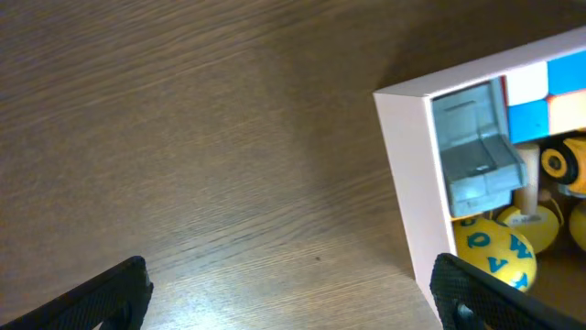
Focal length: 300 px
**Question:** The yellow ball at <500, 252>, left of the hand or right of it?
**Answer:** right

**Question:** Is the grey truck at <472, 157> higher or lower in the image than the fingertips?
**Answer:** higher

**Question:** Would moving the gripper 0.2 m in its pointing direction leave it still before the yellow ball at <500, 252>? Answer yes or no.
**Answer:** no

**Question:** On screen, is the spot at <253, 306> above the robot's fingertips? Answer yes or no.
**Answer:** no

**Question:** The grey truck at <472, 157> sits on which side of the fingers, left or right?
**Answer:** right

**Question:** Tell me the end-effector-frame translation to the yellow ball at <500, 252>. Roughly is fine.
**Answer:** right: 0.14 m / down: 0.07 m / forward: 0.09 m

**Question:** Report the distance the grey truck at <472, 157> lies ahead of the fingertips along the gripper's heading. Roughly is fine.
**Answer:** 0.09 m

